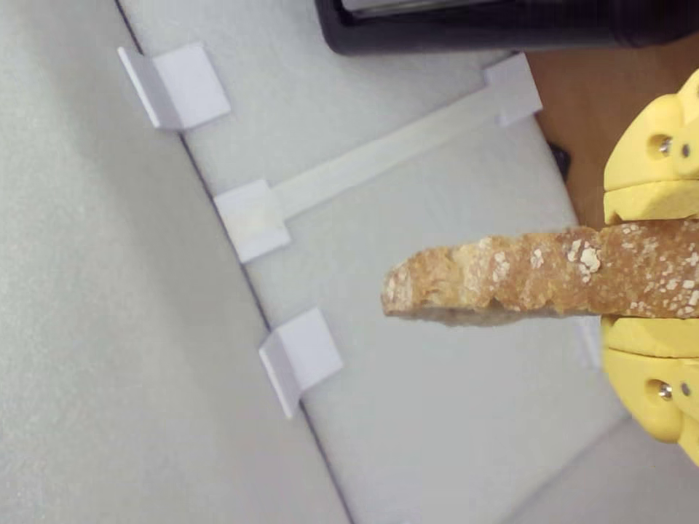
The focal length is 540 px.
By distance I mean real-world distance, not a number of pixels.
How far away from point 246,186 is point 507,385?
0.405m

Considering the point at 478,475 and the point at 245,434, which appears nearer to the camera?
the point at 245,434

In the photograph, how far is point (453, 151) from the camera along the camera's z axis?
0.680m

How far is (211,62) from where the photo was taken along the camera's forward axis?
1.851 ft

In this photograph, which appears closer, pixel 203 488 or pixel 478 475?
pixel 203 488

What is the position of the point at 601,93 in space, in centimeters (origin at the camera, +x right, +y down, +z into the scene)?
(29.8, -19.9, 67.0)

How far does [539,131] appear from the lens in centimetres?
73.3

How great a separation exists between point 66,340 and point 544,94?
25.19 inches

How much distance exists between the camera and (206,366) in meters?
0.480

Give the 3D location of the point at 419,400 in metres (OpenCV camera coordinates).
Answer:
(0.082, 0.164, 0.644)

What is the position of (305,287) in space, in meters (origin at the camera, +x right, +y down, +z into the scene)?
(-0.049, 0.029, 0.601)

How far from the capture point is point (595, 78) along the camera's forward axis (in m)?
0.670

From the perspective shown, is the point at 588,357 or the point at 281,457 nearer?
the point at 281,457

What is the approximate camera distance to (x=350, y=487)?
61.2cm

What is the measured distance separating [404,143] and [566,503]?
500mm

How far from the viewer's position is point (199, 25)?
0.558m

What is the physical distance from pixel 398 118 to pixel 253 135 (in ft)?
0.594

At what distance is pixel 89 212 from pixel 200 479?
240mm

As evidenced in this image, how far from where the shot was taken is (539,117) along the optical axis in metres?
0.746

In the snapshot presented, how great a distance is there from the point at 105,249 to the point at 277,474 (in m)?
0.268

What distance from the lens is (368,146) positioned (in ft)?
2.080
